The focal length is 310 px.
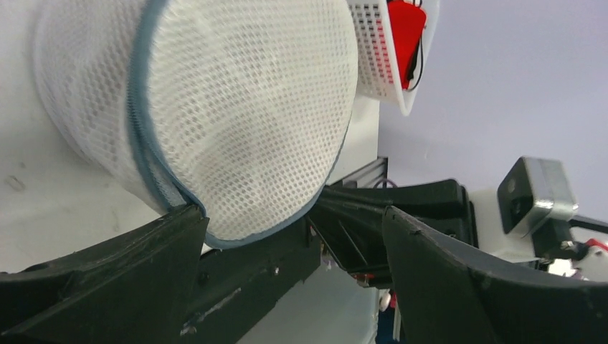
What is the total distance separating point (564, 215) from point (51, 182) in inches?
12.47

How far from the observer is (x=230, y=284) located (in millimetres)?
361

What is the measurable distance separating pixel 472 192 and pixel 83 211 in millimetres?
289

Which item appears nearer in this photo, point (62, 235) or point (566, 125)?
point (62, 235)

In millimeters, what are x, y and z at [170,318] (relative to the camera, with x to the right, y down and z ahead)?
(-48, 52, 112)

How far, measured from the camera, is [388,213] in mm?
138

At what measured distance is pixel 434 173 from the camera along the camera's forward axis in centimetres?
76.4

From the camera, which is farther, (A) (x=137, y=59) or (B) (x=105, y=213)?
(B) (x=105, y=213)

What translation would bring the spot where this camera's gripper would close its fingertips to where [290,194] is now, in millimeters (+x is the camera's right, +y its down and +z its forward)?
(-2, -5, 52)

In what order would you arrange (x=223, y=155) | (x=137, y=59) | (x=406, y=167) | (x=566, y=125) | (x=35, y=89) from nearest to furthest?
(x=137, y=59) < (x=223, y=155) < (x=35, y=89) < (x=566, y=125) < (x=406, y=167)

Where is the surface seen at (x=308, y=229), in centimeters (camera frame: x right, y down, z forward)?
(1.0, 8.7, 50.5)

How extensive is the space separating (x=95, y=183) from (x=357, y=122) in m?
0.493

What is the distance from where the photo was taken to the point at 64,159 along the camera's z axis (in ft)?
0.672

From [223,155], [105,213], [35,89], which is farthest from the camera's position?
[105,213]

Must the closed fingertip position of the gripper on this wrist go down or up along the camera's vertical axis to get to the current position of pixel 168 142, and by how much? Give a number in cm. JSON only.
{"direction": "up", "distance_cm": 3.1}

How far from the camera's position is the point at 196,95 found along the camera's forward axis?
0.139 m

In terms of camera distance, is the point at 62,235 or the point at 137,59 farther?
the point at 62,235

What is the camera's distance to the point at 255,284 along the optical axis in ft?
1.321

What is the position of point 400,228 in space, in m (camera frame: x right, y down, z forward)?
(0.038, 0.020, 0.120)

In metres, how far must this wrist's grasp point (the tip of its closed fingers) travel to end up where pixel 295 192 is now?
0.055

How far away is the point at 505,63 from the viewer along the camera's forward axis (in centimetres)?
63.8

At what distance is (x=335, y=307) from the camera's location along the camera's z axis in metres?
0.662

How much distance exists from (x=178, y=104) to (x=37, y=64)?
12.1 cm

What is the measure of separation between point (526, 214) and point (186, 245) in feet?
0.626

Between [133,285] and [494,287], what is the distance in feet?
0.298

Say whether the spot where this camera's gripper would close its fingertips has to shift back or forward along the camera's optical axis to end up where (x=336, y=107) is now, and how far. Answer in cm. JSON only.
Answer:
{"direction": "forward", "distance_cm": 6.8}

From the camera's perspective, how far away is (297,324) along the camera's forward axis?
1.713 ft
